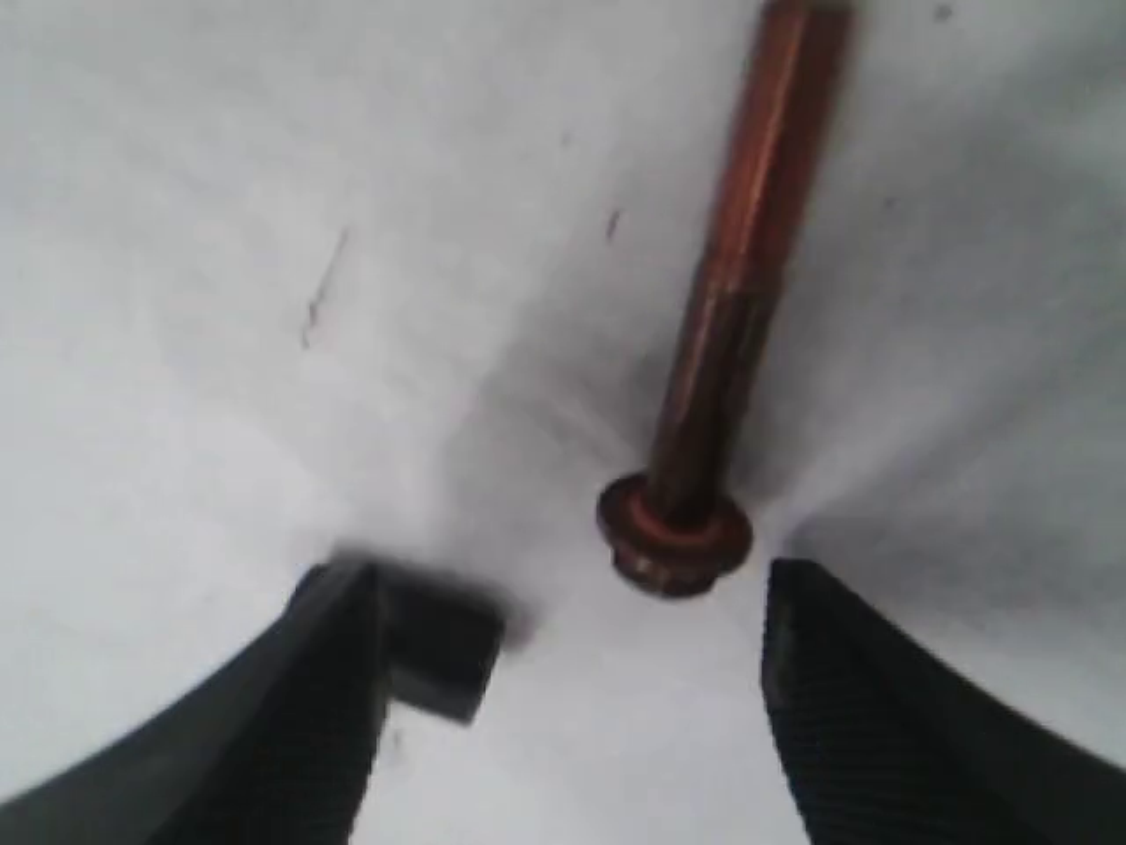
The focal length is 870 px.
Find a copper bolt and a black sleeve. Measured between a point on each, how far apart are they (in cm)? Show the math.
Copper bolt: at (713, 370), depth ≈ 10.7 cm
Black sleeve: at (442, 650), depth ≈ 14.8 cm
Gap in the image plane ≈ 6.1 cm
Depth gap = 14.8 - 10.7 = 4.1 cm
Straight-line distance = sqrt(gap in the image plane^2 + depth gap^2) = sqrt(6.1^2 + 4.1^2) = 7.3 cm
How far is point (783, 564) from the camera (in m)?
0.11
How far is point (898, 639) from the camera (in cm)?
9.2
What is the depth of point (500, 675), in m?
0.17
